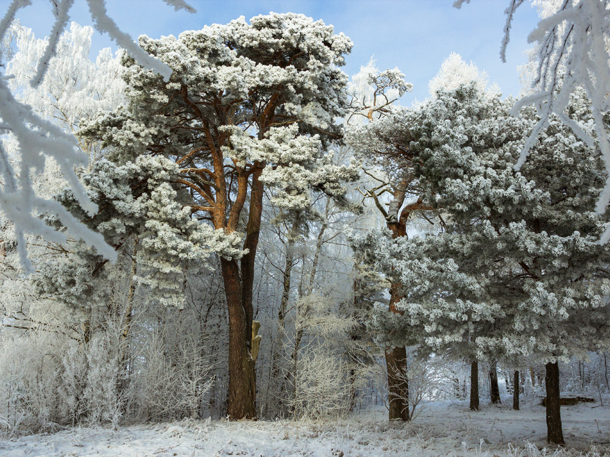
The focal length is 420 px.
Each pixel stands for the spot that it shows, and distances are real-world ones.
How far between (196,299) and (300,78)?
8.46 metres

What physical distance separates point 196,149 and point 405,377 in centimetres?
656

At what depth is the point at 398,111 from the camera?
6.87 m

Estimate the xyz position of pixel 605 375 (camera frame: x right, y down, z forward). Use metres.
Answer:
(13.03, 6.35, 17.67)

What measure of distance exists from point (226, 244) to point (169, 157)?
12.4 ft

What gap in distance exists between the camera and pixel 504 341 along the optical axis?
5269 mm

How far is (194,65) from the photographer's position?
726 centimetres

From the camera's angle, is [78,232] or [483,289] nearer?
[78,232]

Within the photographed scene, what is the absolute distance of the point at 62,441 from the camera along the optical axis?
5626 millimetres

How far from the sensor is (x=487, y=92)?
24.4 ft

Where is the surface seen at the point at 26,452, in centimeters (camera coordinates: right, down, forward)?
(-333, 269, 509)

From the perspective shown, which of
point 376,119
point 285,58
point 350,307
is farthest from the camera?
point 350,307

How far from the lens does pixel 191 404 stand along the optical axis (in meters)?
7.56

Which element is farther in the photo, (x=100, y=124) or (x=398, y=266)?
(x=100, y=124)

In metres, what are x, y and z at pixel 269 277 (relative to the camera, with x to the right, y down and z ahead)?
(-1.27, 1.77, 15.11)

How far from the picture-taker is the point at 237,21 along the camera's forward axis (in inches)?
332

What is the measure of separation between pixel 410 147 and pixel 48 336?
23.8ft

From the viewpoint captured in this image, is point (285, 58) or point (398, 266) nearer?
point (398, 266)

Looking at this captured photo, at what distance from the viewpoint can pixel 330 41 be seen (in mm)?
8644

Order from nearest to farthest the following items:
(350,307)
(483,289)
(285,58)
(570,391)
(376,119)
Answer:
(483,289), (376,119), (285,58), (350,307), (570,391)

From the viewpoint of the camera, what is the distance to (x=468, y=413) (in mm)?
12952

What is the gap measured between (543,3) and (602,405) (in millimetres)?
13297

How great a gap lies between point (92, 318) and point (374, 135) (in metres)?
6.92
